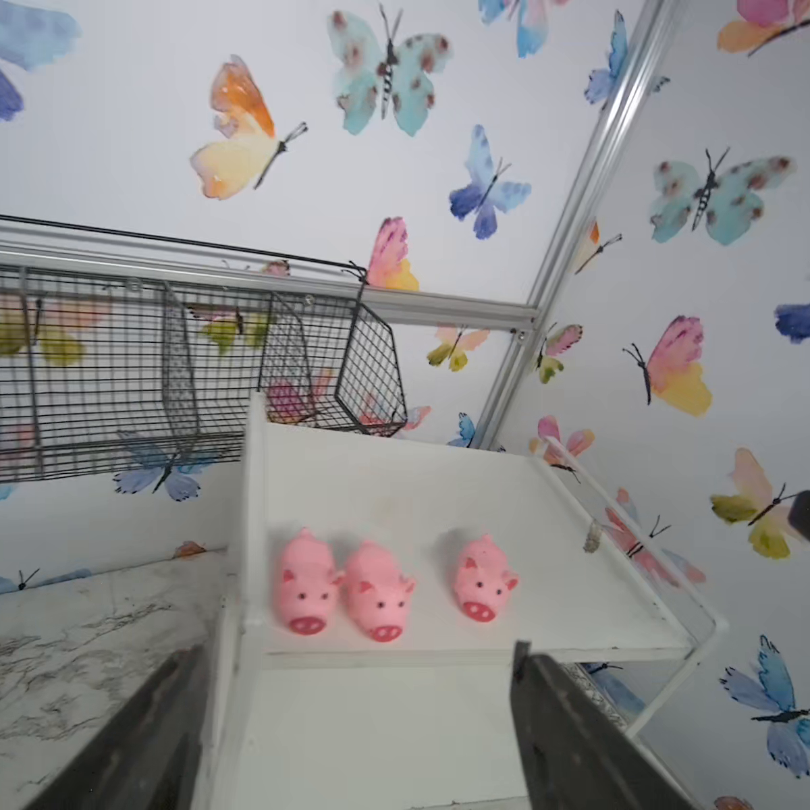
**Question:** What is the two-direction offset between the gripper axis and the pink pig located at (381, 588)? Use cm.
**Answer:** The alignment correction needed for the pink pig located at (381, 588) in the end effector's frame is 1.4cm right and 8.9cm down.

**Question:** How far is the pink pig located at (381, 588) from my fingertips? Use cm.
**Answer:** From the end effector fingertips to the pink pig located at (381, 588) it is 13.7cm.

